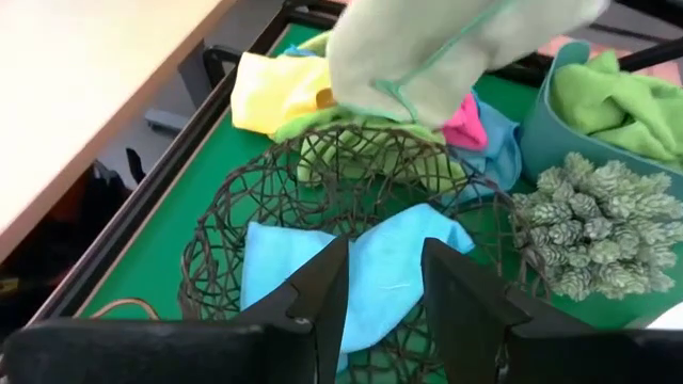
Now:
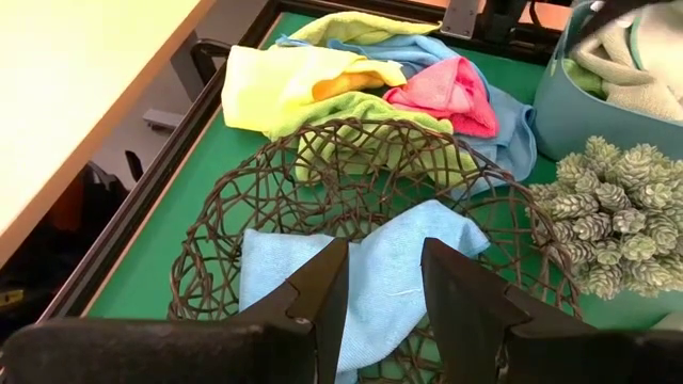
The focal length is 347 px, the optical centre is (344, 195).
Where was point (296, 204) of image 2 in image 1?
[296, 202]
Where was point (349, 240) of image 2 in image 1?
[348, 240]
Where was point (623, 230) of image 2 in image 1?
[592, 236]
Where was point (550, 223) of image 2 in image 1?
[528, 228]
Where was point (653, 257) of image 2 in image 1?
[618, 261]
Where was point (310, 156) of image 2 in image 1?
[312, 158]
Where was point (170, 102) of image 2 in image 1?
[173, 104]
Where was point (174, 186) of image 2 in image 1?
[181, 181]
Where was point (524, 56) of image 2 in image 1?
[518, 77]
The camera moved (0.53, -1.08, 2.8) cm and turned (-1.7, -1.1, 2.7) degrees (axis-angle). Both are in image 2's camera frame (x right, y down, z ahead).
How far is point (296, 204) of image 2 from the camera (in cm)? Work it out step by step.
Match in image 1: (296, 202)
Lens distortion: small
Corrected for the turn = (296, 202) rotated by (1.7, 1.1, -2.7) degrees = (303, 194)
Shift in y = 194 - 204 = -10 px
Pixels from centre = 194 - 195 = -1 px
Depth = (focal length * move down - pixels from centre * move ahead) / shift = (347 * (-1.08) - (-1) * 2.8) / (-10) = (-374.76 - (-2.8)) / (-10) = -371.96 / (-10) = 37.2 cm
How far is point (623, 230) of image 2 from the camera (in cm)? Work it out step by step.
Match in image 1: (592, 236)
Lens distortion: small
Corrected for the turn = (592, 236) rotated by (1.7, 1.1, -2.7) degrees = (603, 214)
Shift in x = 603 - 623 = -20 px
Pixels from centre = 603 - 344 = 259 px
Depth = (focal length * move right - pixels from centre * move ahead) / shift = (347 * 0.53 - 259 * 2.8) / (-20) = (183.91 - 725.2) / (-20) = -541.29 / (-20) = 27.1 cm
